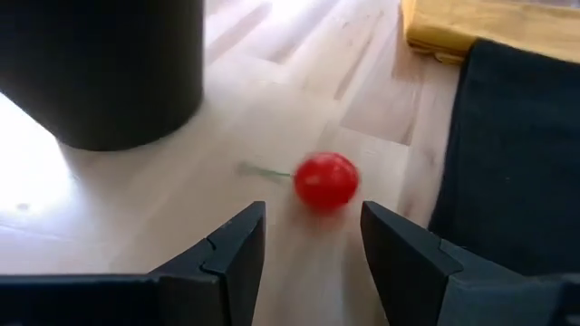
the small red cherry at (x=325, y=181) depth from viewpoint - 108 millimetres
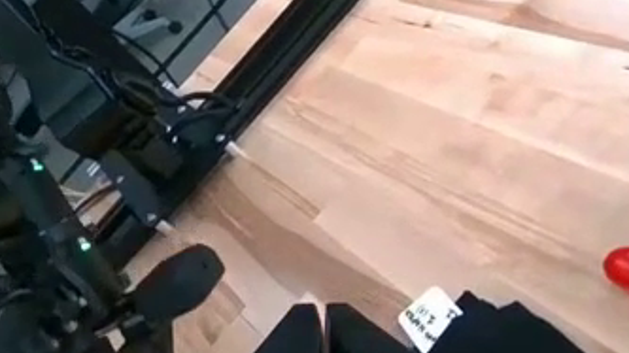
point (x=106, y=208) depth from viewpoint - 694 millimetres
